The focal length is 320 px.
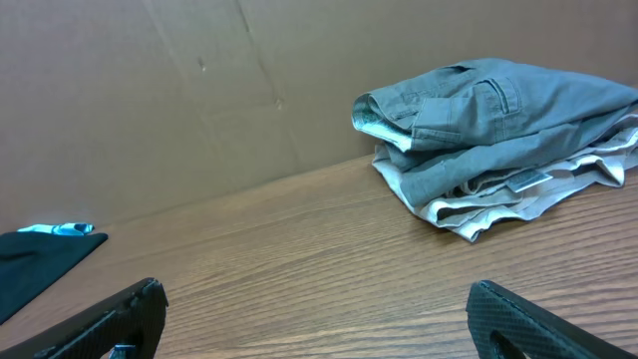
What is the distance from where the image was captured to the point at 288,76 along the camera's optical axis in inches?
22.55

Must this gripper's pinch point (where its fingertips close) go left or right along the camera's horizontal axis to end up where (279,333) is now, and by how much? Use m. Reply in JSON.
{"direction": "left", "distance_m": 0.036}

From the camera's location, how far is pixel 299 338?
0.31m

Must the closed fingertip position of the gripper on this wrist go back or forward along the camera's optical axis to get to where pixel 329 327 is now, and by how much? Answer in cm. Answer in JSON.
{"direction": "forward", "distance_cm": 21.2}

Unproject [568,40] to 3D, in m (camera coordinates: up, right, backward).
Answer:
(0.232, 0.425, -0.539)

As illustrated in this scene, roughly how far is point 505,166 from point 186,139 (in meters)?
0.54

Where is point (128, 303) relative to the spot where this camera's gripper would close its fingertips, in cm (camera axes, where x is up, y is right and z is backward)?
(0.5, -4.5, 1.8)

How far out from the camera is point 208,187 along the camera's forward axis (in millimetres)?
676

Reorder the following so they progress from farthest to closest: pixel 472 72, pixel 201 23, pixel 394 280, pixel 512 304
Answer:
pixel 201 23 → pixel 472 72 → pixel 394 280 → pixel 512 304

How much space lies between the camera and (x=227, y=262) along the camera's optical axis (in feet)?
1.49

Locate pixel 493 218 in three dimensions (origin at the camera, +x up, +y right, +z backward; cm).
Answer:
(-4.3, 18.7, -33.7)

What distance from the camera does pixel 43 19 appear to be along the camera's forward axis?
0.53 metres

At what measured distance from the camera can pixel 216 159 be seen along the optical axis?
25.42 inches

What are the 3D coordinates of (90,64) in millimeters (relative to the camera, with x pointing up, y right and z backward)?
(201, -398, -564)

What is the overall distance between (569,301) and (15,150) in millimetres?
911

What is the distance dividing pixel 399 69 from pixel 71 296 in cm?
65.3

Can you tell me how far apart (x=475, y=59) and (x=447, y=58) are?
0.05 meters

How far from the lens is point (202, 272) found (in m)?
0.45

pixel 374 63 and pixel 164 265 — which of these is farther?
pixel 374 63

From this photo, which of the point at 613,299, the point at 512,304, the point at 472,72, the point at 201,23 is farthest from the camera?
the point at 201,23

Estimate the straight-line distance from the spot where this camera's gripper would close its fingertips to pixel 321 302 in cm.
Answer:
26.0

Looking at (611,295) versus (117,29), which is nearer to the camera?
(611,295)

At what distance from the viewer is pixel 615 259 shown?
275 mm

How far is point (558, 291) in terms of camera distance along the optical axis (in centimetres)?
26.6

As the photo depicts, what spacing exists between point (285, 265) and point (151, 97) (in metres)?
0.41

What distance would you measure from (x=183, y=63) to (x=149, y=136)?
0.16m
